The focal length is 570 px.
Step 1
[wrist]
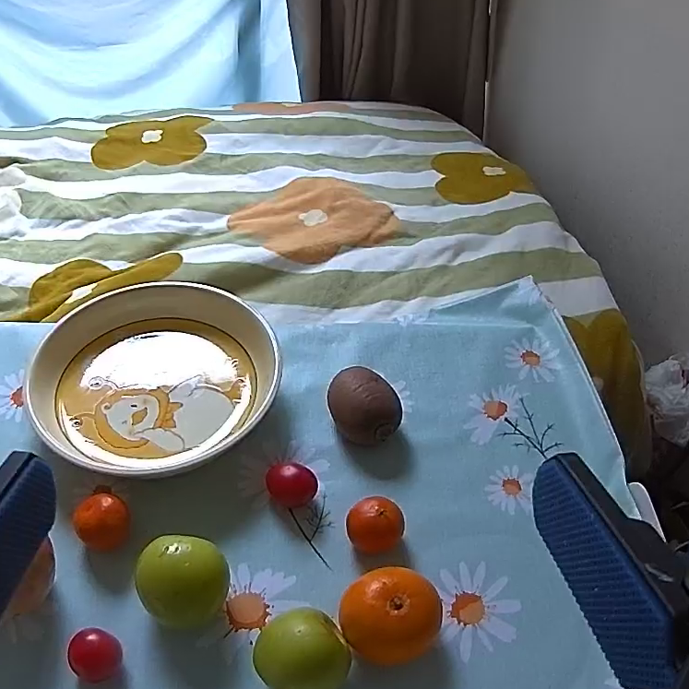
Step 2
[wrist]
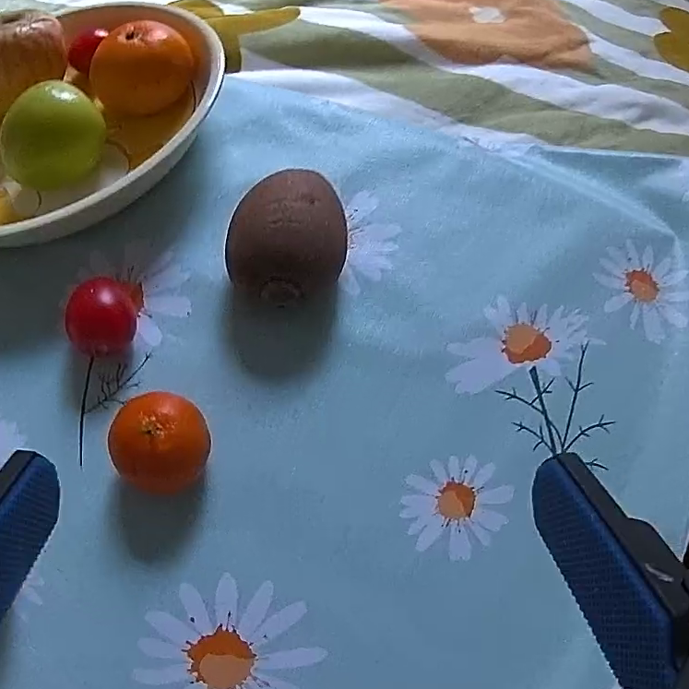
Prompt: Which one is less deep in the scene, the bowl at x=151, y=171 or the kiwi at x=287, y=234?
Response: the kiwi

